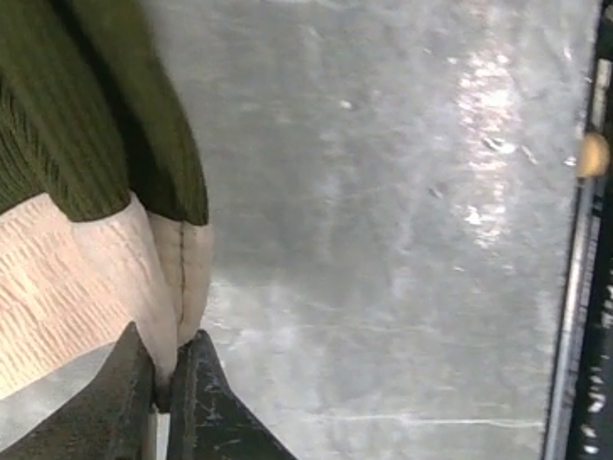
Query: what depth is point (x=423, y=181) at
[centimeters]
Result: Its depth is about 16.5 centimeters.
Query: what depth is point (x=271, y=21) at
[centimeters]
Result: Its depth is about 15.0 centimeters.
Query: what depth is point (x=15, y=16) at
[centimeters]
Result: Its depth is about 13.0 centimeters.
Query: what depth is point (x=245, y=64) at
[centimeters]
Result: Its depth is about 15.3 centimeters.
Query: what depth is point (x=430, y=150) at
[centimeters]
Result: Its depth is about 16.3 centimeters.
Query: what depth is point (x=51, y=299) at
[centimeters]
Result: Its depth is about 15.1 centimeters.
